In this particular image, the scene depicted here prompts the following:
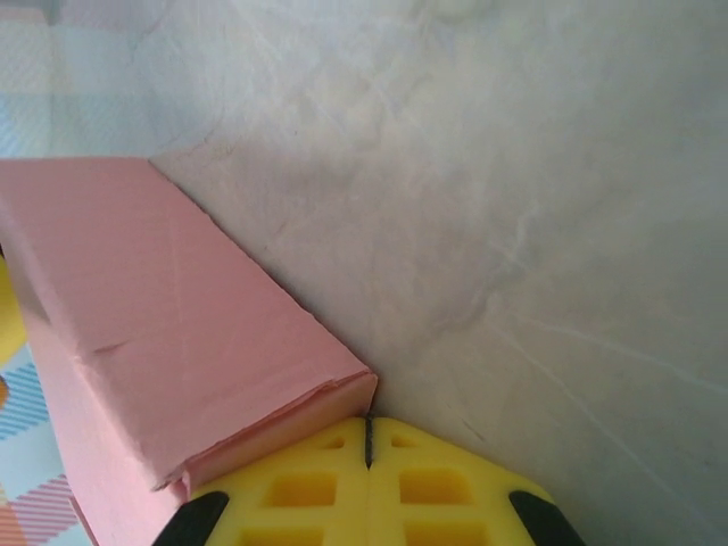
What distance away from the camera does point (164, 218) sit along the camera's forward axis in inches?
4.39

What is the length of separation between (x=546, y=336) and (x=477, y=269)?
13mm

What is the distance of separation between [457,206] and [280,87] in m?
0.043

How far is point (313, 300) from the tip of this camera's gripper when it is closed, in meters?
0.032

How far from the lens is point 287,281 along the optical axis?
10.3 cm

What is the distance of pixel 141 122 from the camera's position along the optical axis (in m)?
0.132

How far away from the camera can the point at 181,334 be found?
0.269ft

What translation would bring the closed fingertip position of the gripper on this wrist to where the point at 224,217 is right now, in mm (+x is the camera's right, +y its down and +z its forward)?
(-36, -50, 21)

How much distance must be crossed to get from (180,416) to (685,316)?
0.069m

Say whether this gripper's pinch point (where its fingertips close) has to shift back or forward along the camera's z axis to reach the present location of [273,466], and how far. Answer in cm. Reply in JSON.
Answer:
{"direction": "back", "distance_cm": 2.3}

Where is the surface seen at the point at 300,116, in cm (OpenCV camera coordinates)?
(-1.1, -2.9, 8.3)

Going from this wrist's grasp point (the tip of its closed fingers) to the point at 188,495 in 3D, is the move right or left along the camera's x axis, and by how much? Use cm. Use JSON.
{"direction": "left", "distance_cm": 2.6}

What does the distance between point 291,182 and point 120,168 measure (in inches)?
2.65

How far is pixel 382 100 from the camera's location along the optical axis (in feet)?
0.225

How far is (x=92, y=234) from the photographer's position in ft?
0.329

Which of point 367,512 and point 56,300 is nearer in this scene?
point 367,512

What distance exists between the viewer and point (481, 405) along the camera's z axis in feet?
0.241

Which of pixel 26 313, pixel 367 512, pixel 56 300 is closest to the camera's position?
pixel 367 512

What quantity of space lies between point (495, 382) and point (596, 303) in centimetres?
2.1

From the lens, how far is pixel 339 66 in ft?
0.238

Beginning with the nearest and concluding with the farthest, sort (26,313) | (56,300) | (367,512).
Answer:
(367,512), (56,300), (26,313)

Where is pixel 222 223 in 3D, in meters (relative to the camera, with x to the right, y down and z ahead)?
(-0.035, -0.013, 0.116)

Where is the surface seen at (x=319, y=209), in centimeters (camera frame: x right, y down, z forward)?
(-0.8, -1.3, 8.7)

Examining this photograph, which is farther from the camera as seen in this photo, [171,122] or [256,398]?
[171,122]

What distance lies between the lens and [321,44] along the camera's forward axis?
7.4 cm

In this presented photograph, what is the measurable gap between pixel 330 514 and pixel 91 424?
0.056 m

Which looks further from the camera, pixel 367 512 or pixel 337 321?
pixel 337 321
